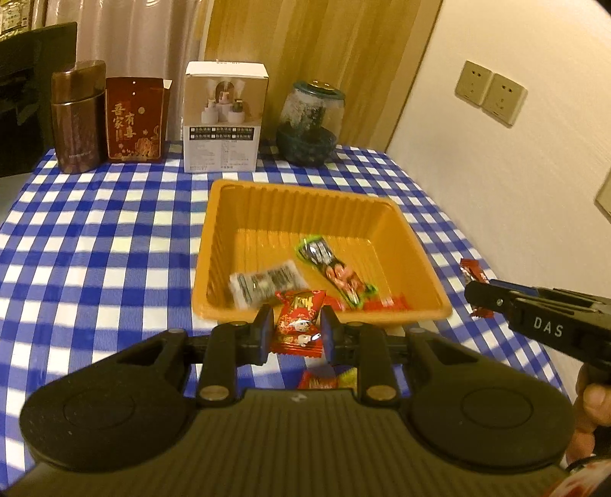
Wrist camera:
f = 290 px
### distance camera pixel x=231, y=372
0.07 m

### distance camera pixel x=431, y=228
0.52 m

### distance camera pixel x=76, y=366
0.20 m

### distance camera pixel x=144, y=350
0.08 m

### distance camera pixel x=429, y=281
0.31 m

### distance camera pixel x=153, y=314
0.27 m

